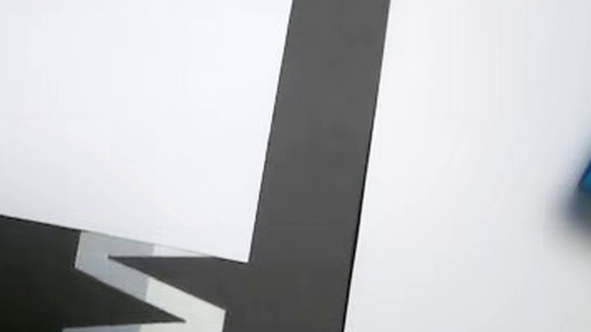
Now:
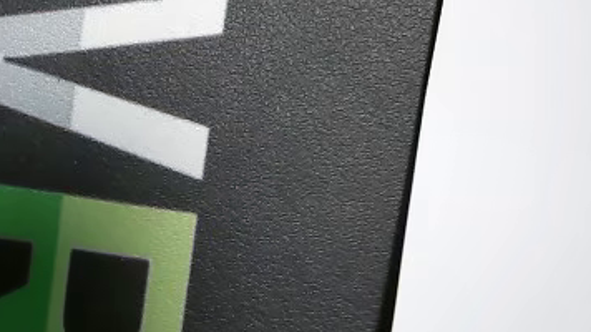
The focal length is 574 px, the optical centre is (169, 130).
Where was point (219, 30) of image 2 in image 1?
moved
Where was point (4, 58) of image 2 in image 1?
moved
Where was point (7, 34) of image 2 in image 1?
moved
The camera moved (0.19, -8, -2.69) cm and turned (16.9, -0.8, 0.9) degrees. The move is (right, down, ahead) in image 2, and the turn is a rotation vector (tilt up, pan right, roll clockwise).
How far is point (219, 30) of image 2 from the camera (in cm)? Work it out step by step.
In image 1: it moved, so can't triangulate
Estimated depth ≈ 9.7 cm
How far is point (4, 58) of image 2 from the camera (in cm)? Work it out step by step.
In image 1: it moved, so can't triangulate
Estimated depth ≈ 9.7 cm
